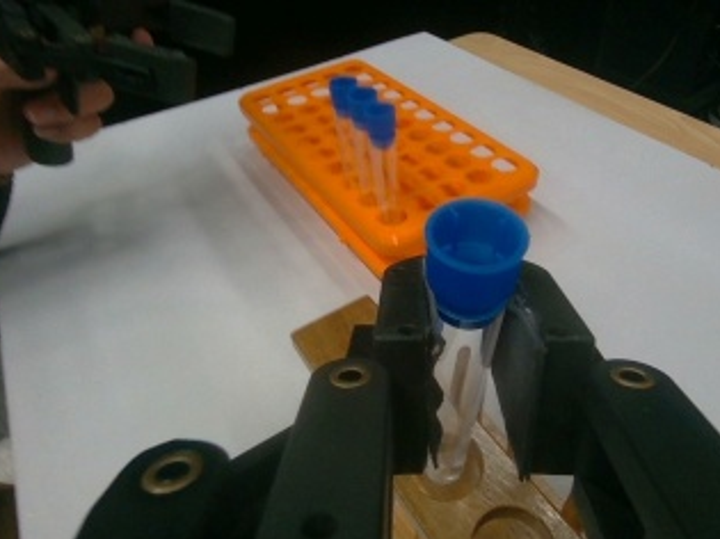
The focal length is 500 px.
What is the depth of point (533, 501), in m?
0.141
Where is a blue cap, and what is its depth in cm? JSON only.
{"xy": [476, 234], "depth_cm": 7.8}
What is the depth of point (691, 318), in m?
0.291
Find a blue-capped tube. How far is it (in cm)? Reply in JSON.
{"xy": [382, 110], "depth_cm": 24.9}
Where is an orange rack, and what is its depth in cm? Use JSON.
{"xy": [456, 165], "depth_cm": 34.4}
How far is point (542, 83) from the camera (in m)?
0.559
